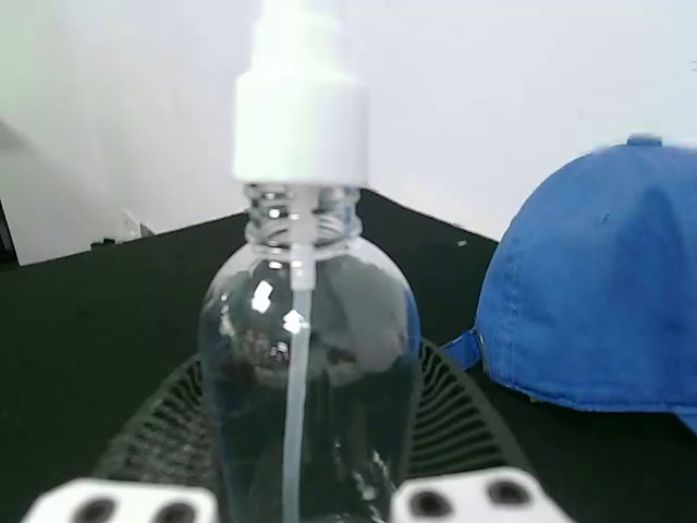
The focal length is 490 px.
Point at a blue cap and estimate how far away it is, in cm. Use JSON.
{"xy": [594, 288], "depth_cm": 20.5}
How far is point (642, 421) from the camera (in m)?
0.226
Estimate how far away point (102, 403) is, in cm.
23.6
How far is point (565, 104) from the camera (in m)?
0.387
